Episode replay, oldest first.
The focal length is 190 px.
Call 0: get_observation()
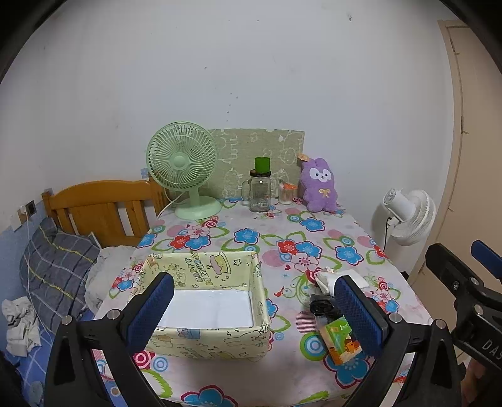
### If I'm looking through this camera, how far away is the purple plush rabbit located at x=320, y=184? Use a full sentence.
Relative to the camera, the purple plush rabbit located at x=320, y=184 sits at a depth of 681 mm.

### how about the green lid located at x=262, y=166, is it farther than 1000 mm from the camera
no

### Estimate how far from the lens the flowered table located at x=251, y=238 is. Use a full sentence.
The z-distance from the camera to the flowered table located at x=251, y=238 is 547 mm.

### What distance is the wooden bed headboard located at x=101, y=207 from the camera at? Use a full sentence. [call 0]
The depth at the wooden bed headboard located at x=101, y=207 is 747 mm.

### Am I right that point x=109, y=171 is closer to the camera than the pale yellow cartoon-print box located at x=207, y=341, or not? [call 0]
no

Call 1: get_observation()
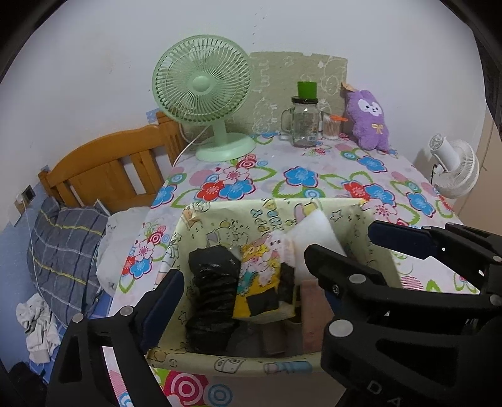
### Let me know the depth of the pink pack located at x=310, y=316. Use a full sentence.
The distance between the lens and the pink pack located at x=310, y=316 is 143 mm.

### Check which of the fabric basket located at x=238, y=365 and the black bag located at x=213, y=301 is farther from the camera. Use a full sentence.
Looking at the fabric basket located at x=238, y=365 and the black bag located at x=213, y=301, the one further back is the black bag.

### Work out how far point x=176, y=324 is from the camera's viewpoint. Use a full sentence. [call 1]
The camera's distance to point x=176, y=324 comes out to 138 mm.

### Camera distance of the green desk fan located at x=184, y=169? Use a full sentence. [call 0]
The z-distance from the camera to the green desk fan located at x=184, y=169 is 517 mm.

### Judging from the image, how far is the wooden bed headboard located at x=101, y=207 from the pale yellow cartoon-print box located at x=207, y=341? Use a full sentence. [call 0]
The wooden bed headboard located at x=101, y=207 and the pale yellow cartoon-print box located at x=207, y=341 sit about 917 mm from each other.

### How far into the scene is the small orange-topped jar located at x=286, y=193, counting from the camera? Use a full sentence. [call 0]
The small orange-topped jar located at x=286, y=193 is at a depth of 733 mm.

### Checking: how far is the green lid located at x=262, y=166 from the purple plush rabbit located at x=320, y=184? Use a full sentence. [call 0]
The distance separating the green lid located at x=262, y=166 and the purple plush rabbit located at x=320, y=184 is roughly 231 mm.

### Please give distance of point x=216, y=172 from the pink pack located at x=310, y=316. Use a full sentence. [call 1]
As the crow flies, point x=216, y=172 to the pink pack located at x=310, y=316 is 386 mm.

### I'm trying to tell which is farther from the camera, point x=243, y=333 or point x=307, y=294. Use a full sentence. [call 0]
Seen from the camera, of point x=243, y=333 and point x=307, y=294 the further one is point x=307, y=294.

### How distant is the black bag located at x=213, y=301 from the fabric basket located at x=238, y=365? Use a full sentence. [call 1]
The straight-line distance between the fabric basket located at x=238, y=365 and the black bag located at x=213, y=301 is 79 mm.

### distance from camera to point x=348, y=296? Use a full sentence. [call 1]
The estimated depth of point x=348, y=296 from the camera is 64 mm.

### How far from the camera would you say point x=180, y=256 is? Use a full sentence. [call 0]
Point x=180, y=256 is at a depth of 320 mm.

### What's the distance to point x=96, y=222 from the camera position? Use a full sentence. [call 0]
Measured from the camera, point x=96, y=222 is 781 mm away.

